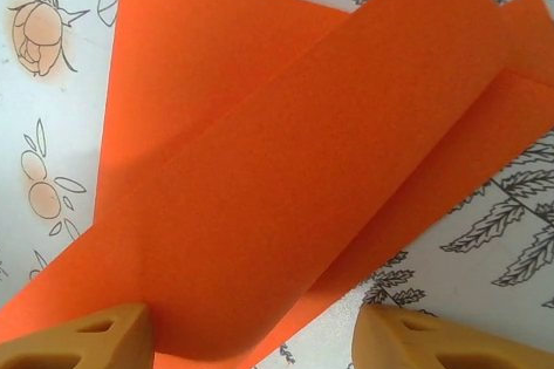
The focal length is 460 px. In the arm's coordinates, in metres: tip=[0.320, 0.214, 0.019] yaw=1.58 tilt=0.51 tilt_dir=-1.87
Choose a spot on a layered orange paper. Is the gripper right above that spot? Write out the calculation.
Layered orange paper: at (291, 137)
Going straight down, the gripper lands at: (259, 325)
Offset right in the image ≈ 0.007 m
Offset up in the image ≈ 0.041 m
Image right, in the arm's axes = (cos(yaw), sin(yaw)) = (cos(1.58), sin(1.58)) = (-0.009, 1.000)
Image up, in the arm's axes = (-sin(yaw), cos(yaw)) = (-1.000, -0.009)
Move = offset right × image right + offset up × image up = 0.007 × (-0.009, 1.000) + 0.041 × (-1.000, -0.009) = (-0.041, 0.007) m
Target = tip + move = (0.320, 0.214) + (-0.041, 0.007) = (0.279, 0.221) m
Distance to move = √((-0.041)² + 0.007²) = 0.042 m
Lined up (within 0.02 m)? 0.042 ≥ 0.02, so no
